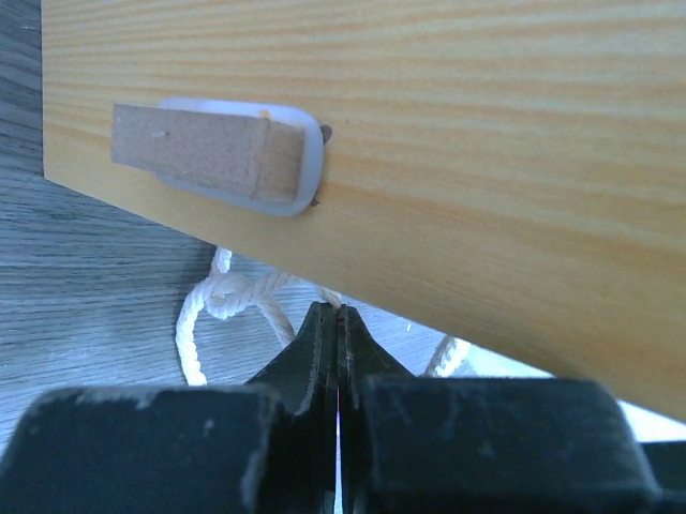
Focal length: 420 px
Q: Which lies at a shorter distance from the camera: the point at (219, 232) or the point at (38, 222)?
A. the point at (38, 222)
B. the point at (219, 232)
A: B.
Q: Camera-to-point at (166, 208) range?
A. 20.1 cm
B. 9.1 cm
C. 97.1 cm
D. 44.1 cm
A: B.
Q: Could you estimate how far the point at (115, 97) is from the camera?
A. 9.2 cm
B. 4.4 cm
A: A.
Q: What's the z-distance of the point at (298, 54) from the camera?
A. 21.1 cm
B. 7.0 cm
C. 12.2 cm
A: B.
